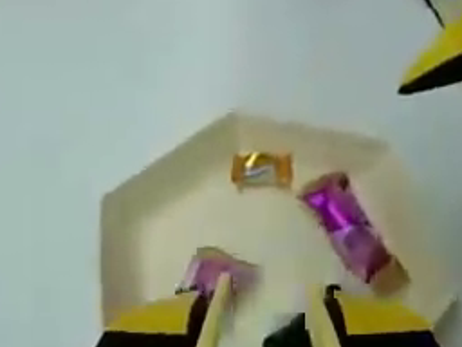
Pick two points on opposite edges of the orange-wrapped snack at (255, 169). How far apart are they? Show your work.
Real size: about 4.2 cm
Endpoints: (231, 169), (291, 171)
Size in the image = sqrt((291 - 231)^2 + (171 - 169)^2) = 60 px
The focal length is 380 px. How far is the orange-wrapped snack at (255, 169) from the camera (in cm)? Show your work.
Depth = focal length * real size / size in the image = 380 * 4.2 / 60 = 26.6 cm
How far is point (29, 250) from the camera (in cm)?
24.1
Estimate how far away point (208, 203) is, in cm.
26.2
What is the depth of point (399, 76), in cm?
35.1
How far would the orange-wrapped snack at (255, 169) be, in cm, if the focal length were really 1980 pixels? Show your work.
Depth = focal length * real size / size in the image = 1980 * 4.2 / 60 = 138.6 cm
